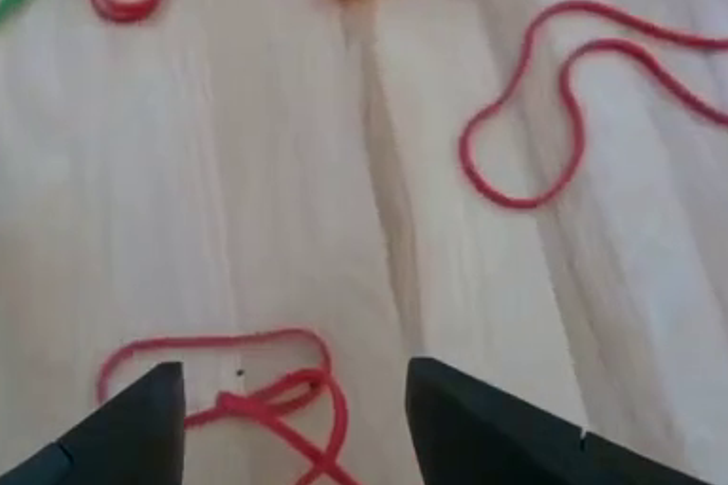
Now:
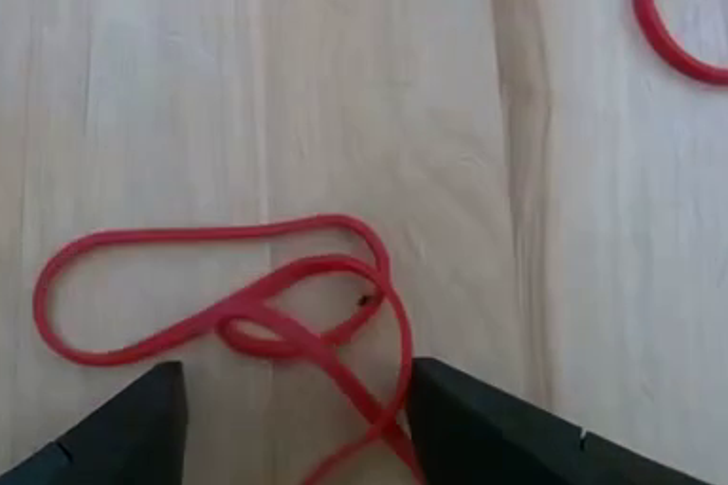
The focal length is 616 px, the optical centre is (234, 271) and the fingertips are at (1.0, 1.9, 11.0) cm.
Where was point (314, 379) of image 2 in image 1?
[280, 439]
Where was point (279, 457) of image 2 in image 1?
out of view
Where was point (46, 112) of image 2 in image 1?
[86, 269]
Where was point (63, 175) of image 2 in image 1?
[101, 309]
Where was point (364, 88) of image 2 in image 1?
[293, 235]
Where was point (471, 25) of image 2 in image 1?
[357, 185]
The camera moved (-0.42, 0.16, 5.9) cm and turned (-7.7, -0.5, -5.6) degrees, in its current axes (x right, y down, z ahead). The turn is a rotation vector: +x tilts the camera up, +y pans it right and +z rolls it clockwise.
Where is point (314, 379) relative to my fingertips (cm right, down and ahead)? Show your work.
Match in image 1: (280, 439)
Lens distortion: small
With the camera's turn undone = (280, 439) rotated by (7.7, 0.5, 5.6) degrees = (272, 357)
Shift in x = 272 - 314 = -42 px
Pixels from centre = 272 - 234 = 38 px
Depth = (focal length × move right - pixels from centre × move ahead) / shift = (616 × (-0.42) - 38 × 5.9) / (-42) = (-258.72 - 224.2) / (-42) = -482.92 / (-42) = 11.5 cm
Right of the camera = (x - centre x) × depth / focal length = (314 - 234) × 11.5 / 616 = 1.5 cm
Down from the camera = (y - centre y) × depth / focal length = (379 - 271) × 11.5 / 616 = 2.0 cm
From the fingertips = (right, down, depth) - fingertips = (1.5, 2.0, 11.5) - (1.0, 1.9, 11.0) = (0.5, 0.1, 0.5) cm
Between the fingers? yes
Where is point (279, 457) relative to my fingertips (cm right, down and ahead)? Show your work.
Match in image 1: out of view, so can't triangulate
Estimated depth ≈ 10.4 cm
Right of the camera = (x - centre x) × depth / focal length = (279 - 234) × 10.4 / 616 = 0.8 cm
Down from the camera = (y - centre y) × depth / focal length = (457 - 271) × 10.4 / 616 = 3.1 cm
From the fingertips = (right, down, depth) - fingertips = (0.8, 3.1, 10.4) - (1.0, 1.9, 11.0) = (-0.2, 1.2, -0.6) cm
Between the fingers? yes
